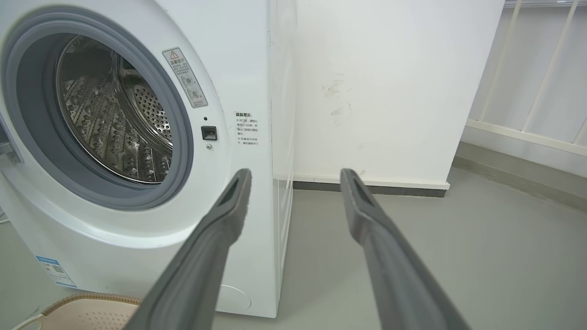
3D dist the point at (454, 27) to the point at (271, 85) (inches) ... 31.9
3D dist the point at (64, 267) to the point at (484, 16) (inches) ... 56.4
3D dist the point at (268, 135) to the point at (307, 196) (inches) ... 29.6
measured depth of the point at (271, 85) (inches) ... 11.8
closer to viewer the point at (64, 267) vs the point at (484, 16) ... point at (64, 267)
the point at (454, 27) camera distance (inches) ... 29.3
